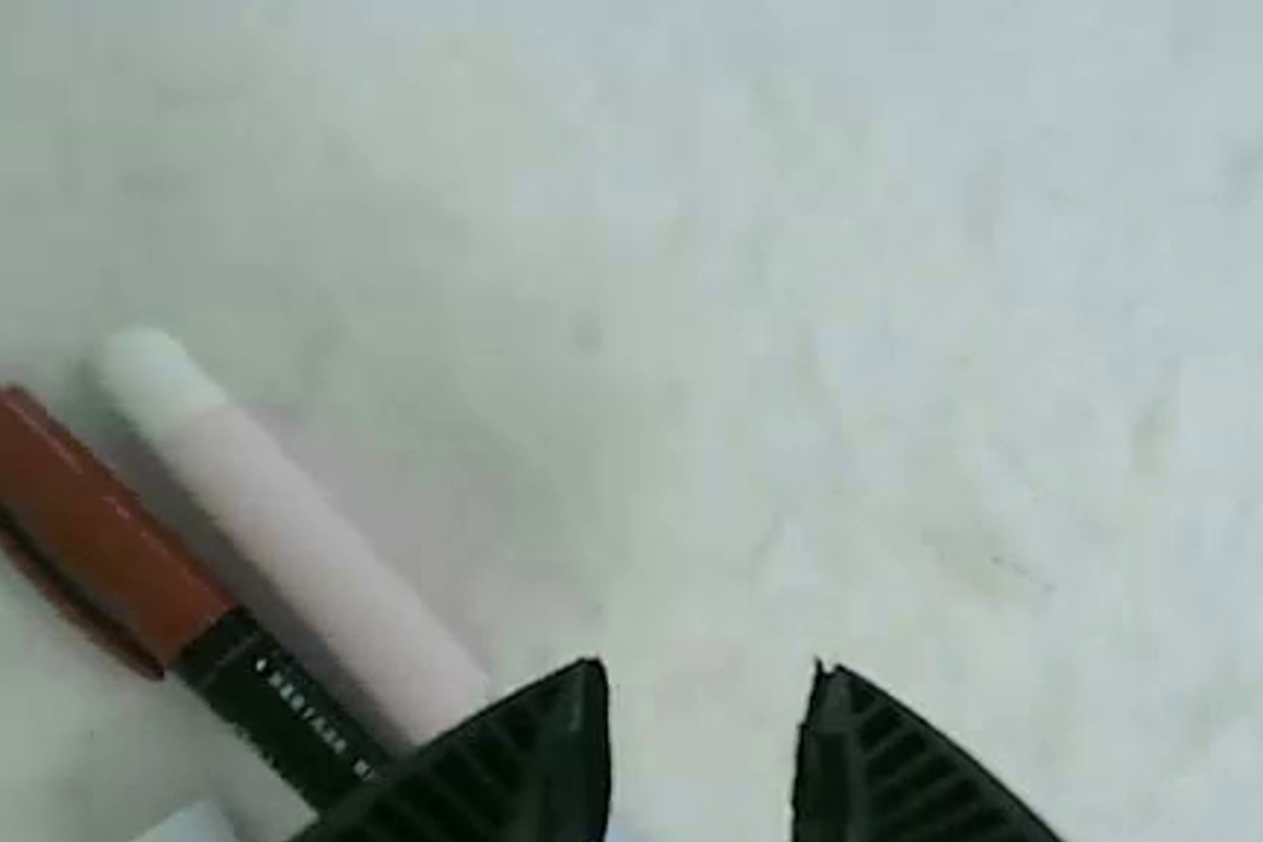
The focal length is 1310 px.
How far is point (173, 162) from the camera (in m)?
0.17
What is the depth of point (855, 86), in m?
0.19
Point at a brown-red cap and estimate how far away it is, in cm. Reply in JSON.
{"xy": [65, 518], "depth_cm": 16.0}
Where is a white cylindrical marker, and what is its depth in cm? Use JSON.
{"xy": [241, 480], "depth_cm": 16.8}
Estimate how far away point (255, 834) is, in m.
0.17
